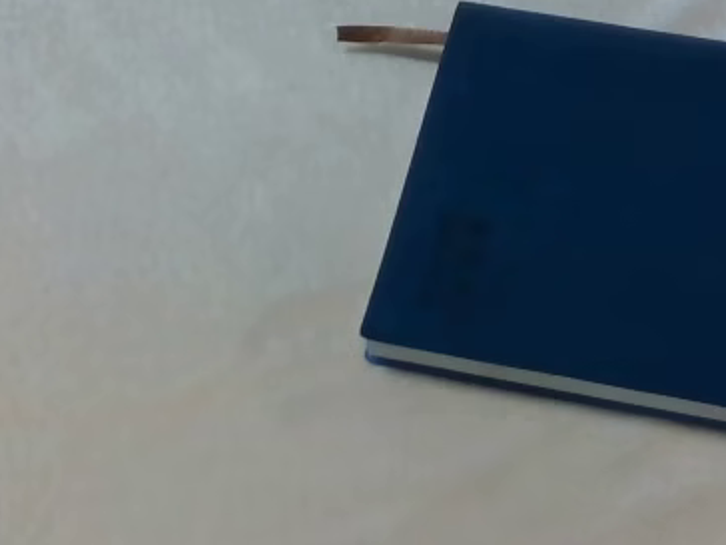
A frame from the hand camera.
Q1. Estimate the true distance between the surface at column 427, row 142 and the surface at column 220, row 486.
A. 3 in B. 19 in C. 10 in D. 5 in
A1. D

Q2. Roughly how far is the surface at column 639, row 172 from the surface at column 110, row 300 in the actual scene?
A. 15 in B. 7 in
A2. B

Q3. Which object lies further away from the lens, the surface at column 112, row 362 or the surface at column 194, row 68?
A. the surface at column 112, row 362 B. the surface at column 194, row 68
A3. B

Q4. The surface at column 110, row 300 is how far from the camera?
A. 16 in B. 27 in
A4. A

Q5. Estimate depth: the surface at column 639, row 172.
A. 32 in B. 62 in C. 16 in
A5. C

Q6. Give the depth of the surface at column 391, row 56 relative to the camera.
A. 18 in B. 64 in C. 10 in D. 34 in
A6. A

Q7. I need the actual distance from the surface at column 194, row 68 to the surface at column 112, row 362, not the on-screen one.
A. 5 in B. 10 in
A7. A

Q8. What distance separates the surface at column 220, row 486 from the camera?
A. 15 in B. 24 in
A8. A

